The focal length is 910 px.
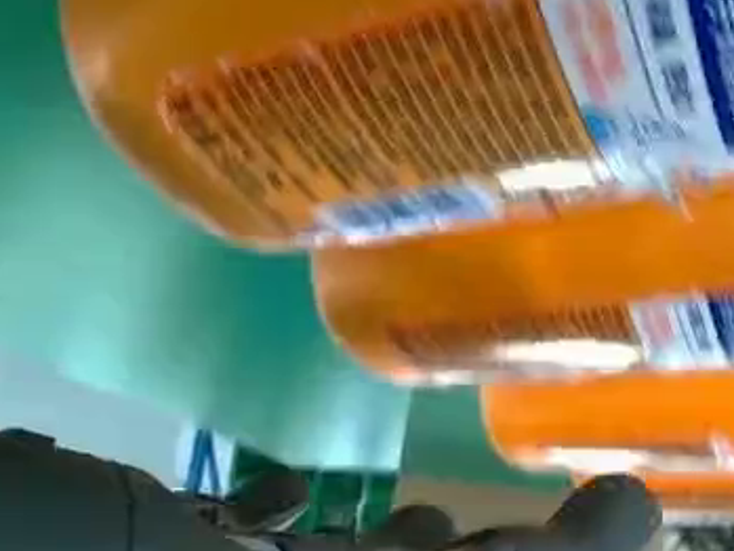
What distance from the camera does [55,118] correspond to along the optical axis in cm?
28.4

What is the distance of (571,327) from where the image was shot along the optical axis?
8.33 inches

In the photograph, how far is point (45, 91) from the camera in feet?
0.89

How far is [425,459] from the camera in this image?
750mm

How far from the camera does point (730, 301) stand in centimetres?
19.2

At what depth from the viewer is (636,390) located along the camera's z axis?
297mm

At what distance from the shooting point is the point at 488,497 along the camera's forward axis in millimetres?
820

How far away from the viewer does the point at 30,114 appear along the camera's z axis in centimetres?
28.5
